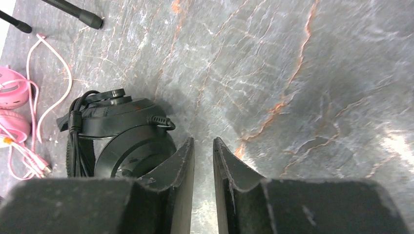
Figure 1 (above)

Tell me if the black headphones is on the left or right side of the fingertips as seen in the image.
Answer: left
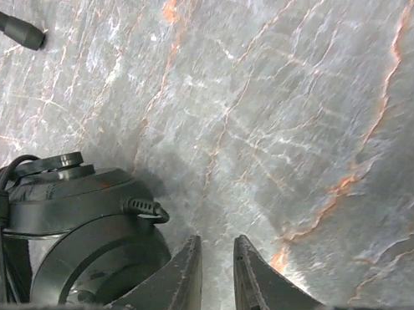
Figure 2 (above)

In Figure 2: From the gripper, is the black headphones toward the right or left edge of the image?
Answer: left
